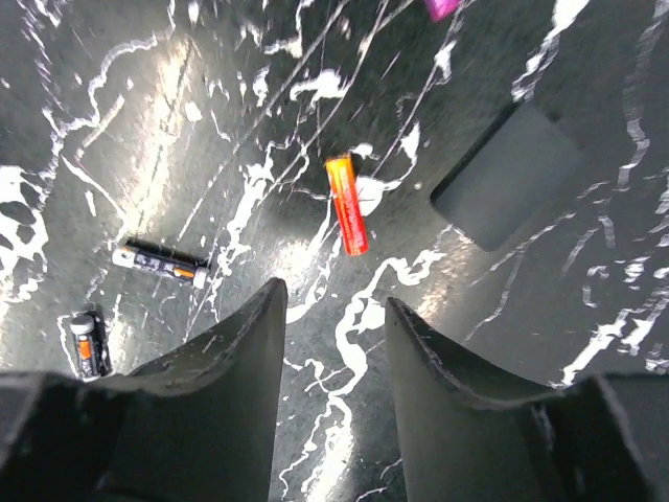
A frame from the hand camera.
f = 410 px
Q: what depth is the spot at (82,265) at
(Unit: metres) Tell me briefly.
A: Somewhere near 0.196 m.
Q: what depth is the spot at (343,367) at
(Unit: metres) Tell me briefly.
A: Somewhere near 0.219 m.
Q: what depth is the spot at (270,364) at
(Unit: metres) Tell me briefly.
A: Somewhere near 0.119 m.
